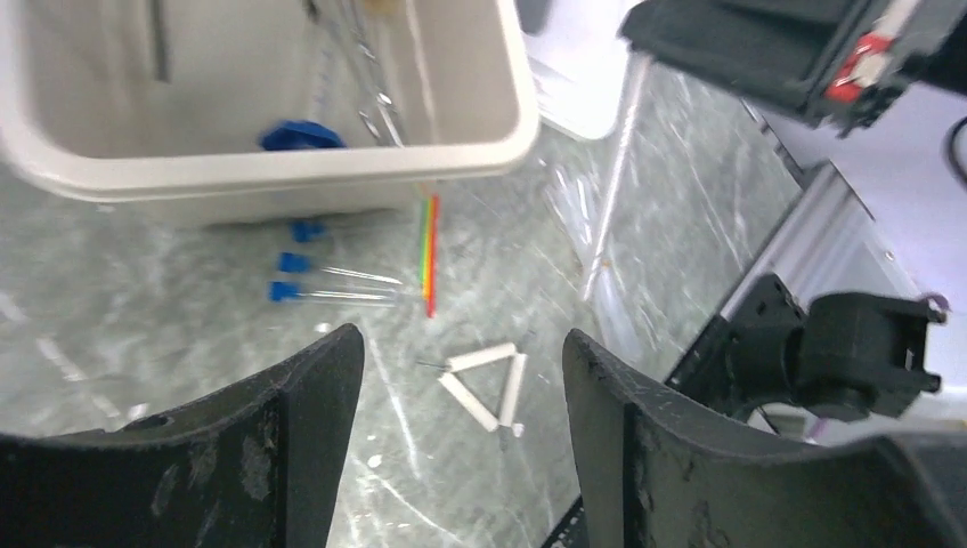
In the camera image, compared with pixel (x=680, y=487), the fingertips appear higher.
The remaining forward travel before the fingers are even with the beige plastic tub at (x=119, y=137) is 13.3 cm.
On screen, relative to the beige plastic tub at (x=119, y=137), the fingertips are lower.
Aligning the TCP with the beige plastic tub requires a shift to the left.
